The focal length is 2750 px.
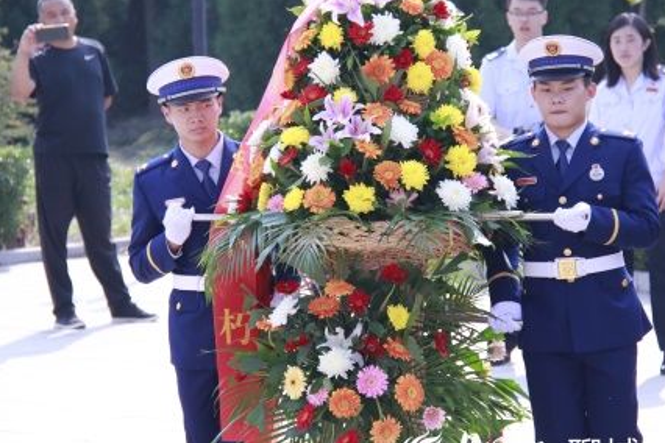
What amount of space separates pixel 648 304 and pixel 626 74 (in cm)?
394

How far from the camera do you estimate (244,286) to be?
8.81 meters

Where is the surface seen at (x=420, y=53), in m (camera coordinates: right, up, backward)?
(0.27, 0.51, -8.32)

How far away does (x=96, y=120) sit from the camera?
18146 millimetres

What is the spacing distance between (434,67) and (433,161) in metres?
0.33

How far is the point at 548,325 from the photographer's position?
28.8 ft

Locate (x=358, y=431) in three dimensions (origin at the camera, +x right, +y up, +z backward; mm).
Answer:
(77, -628, -8215)

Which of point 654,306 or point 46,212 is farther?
point 46,212

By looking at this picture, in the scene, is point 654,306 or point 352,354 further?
point 654,306

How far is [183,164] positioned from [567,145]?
137cm

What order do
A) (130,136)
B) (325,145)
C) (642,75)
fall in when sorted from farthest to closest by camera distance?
(130,136), (642,75), (325,145)

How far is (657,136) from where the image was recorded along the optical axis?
46.6 ft

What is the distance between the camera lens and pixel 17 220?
24.2 meters

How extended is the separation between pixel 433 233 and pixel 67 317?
10437 mm

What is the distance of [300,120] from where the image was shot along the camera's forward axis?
8.35 m

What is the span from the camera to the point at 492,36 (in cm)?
3457

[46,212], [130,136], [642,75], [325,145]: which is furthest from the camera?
[130,136]

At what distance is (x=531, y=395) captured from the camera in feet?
29.3

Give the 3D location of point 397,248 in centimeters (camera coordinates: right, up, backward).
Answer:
(19, -8, -808)

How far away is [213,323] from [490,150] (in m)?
1.20

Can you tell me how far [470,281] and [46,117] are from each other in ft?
31.9

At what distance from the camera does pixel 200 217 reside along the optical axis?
28.8ft
